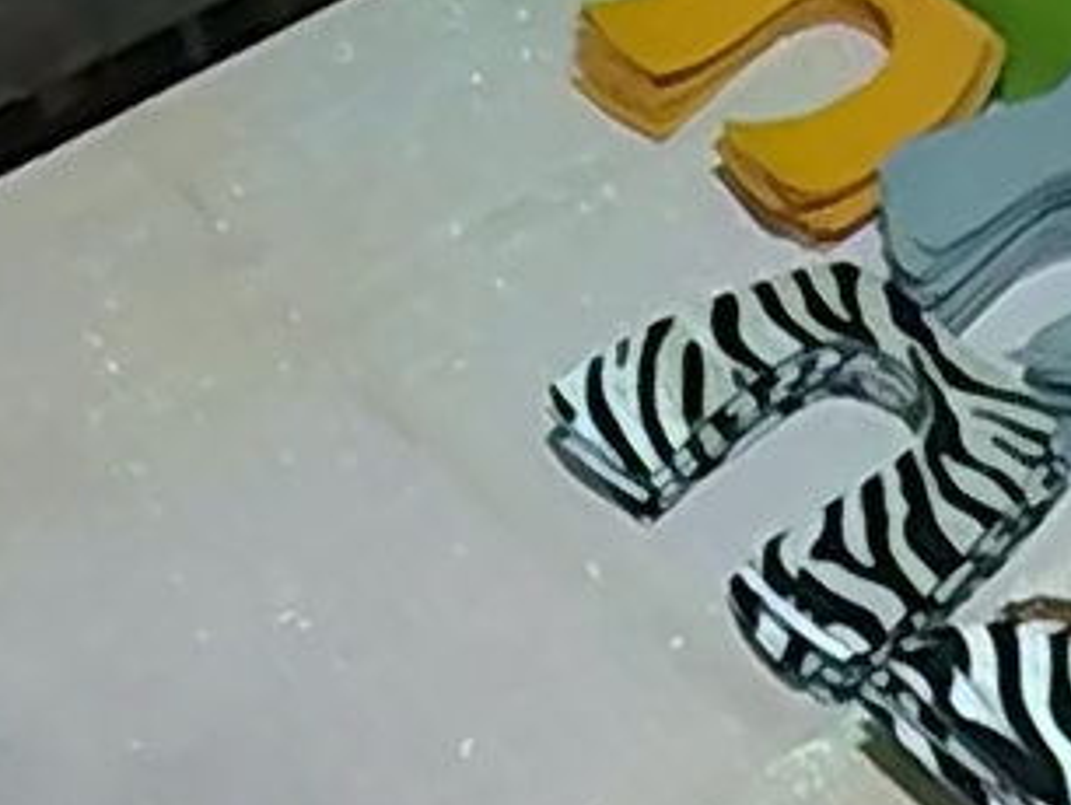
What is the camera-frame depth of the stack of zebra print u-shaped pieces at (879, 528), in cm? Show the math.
Opposite edges: (648, 322), (947, 624)
Real size across the view: about 14.7 cm
Size in pixels = sqrt((947 - 648)^2 + (624 - 322)^2) = 425 px
Focal length: about 2070 px
Depth = focal length * real size / size in pixels = 2070 * 14.7 / 425 = 71.6 cm
